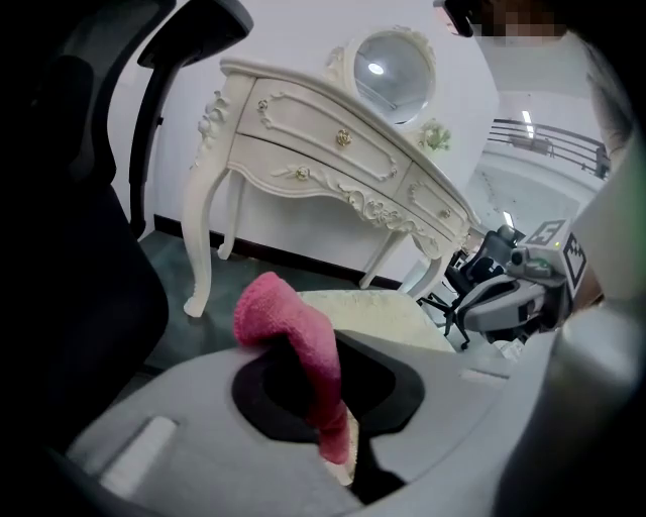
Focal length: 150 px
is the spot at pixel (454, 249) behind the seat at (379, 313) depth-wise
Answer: Yep.
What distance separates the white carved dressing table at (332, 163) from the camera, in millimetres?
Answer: Around 297 mm.
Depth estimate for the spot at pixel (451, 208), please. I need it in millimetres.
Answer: Depth: 417 mm.
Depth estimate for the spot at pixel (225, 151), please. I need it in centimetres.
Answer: Roughly 24.7 cm.
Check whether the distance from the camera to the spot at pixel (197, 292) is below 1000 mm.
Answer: Yep.
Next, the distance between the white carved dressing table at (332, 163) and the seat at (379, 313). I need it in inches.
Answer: It's about 12.4 in.
